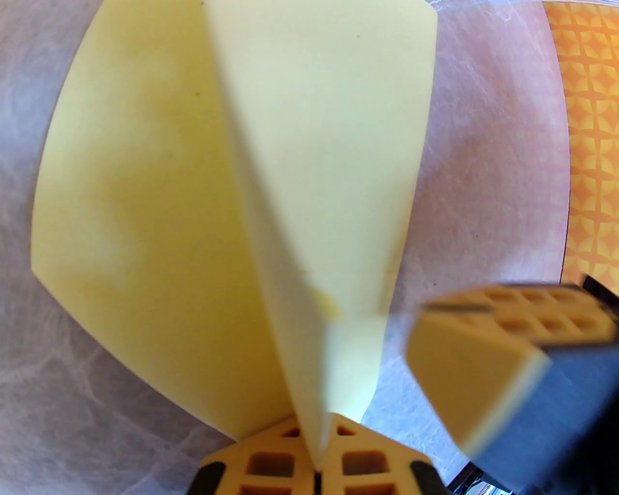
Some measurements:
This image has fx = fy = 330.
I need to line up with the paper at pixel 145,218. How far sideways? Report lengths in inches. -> Roughly 1.0 in to the left for the paper at pixel 145,218.
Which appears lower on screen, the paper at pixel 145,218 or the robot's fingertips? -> The robot's fingertips are lower in the photo.
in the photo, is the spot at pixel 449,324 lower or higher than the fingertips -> The spot at pixel 449,324 is higher in the photo.
